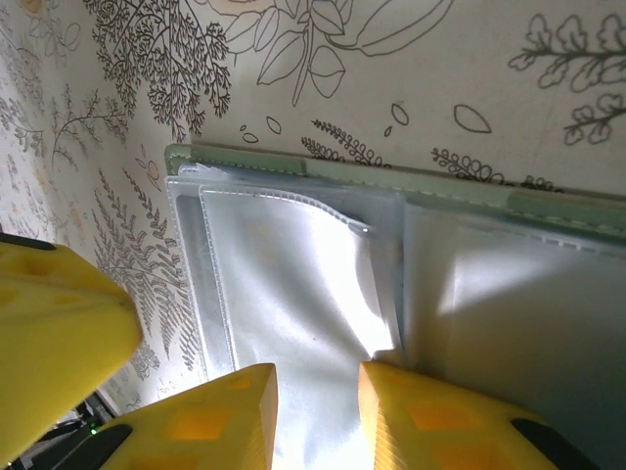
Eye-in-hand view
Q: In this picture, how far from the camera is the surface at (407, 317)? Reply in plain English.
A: I'd say 7.8 centimetres.
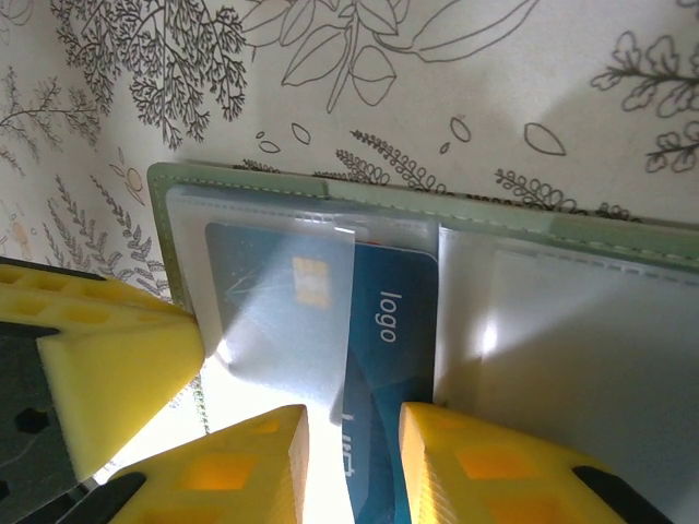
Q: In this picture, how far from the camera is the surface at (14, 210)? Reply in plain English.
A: I'd say 20.4 centimetres.
